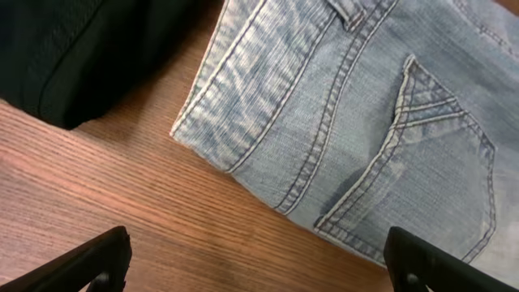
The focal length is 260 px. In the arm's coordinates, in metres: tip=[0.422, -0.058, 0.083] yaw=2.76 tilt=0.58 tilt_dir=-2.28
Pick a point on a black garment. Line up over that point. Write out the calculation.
Black garment: pixel (82, 45)
Going straight down, the gripper lands at: (230, 205)
Offset right in the image ≈ -0.079 m
Offset up in the image ≈ 0.085 m
Image right, in the arm's axes = (cos(yaw), sin(yaw)) = (cos(2.76), sin(2.76)) = (-0.928, 0.372)
Image up, in the arm's axes = (-sin(yaw), cos(yaw)) = (-0.372, -0.928)
Move = offset right × image right + offset up × image up = -0.079 × (-0.928, 0.372) + 0.085 × (-0.372, -0.928) = (0.042, -0.108) m
Target = tip + move = (0.422, -0.058) + (0.042, -0.108) = (0.464, -0.166) m
Distance to move = √(0.042² + (-0.108)²) = 0.116 m
Lined up before the move (within 0.02 m)? 0.116 ≥ 0.02, so no
